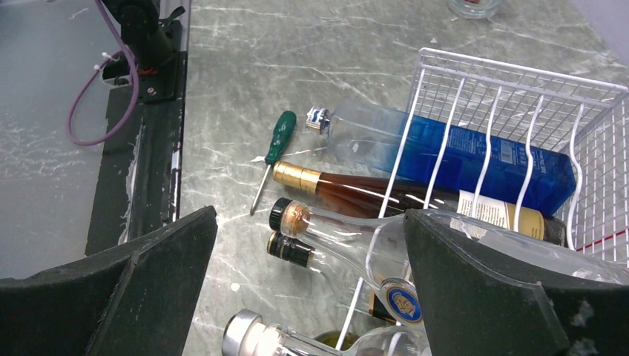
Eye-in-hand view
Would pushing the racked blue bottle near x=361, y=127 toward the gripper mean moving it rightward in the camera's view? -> no
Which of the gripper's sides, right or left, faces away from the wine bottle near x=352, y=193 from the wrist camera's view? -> left
